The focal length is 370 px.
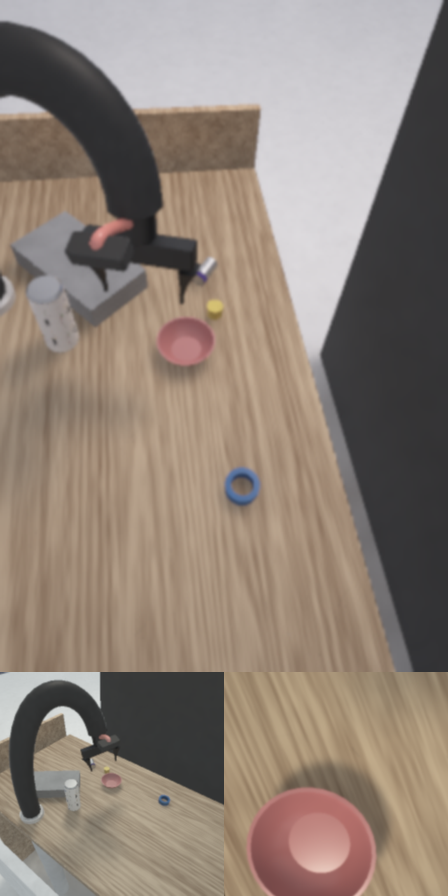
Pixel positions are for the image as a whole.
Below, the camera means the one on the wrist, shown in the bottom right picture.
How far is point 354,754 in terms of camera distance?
0.921 feet

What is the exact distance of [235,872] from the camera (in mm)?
313

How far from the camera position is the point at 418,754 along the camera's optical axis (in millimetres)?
271

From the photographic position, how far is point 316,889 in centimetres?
28.7

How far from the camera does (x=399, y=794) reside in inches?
10.92

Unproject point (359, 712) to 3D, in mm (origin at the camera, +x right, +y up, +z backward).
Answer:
(18, 53, -276)

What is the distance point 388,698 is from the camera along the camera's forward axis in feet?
0.888

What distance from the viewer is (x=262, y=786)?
299 mm

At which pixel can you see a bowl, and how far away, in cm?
(311,851), 29.3 cm

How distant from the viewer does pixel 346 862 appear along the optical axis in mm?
287
